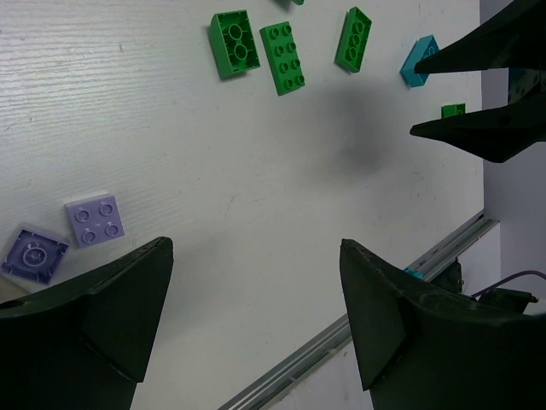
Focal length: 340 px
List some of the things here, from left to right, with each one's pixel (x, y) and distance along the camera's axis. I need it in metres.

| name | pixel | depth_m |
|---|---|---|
| blue toy brick | [35, 254] | 0.221 |
| blue toy brick | [95, 220] | 0.240 |
| green toy brick | [232, 40] | 0.284 |
| green toy brick | [284, 62] | 0.326 |
| green toy brick | [355, 36] | 0.386 |

